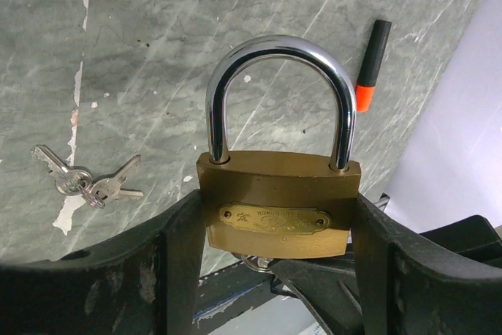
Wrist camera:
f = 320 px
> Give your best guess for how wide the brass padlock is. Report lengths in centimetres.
Around 5.5 centimeters across.
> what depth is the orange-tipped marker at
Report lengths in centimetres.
Around 35.2 centimeters.
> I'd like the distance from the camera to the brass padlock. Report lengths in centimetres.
Around 12.8 centimeters.
